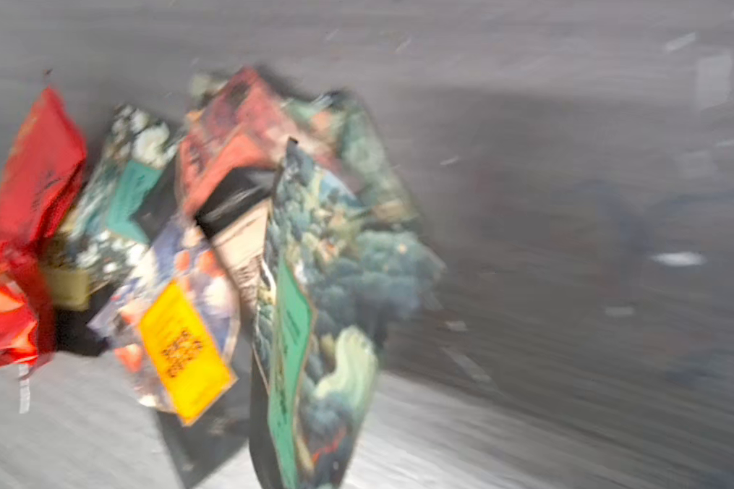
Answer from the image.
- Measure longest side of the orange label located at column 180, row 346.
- 4.7 centimeters.
